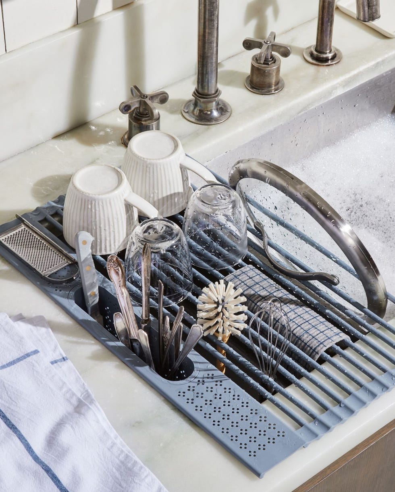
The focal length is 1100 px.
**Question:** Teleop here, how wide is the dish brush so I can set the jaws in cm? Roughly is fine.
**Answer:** Somewhere near 5 centimeters.

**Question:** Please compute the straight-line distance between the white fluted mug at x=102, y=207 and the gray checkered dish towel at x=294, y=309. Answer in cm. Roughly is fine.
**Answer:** roughly 24 centimeters

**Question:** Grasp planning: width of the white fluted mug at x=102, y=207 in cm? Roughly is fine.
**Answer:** That'd be about 9 centimeters.

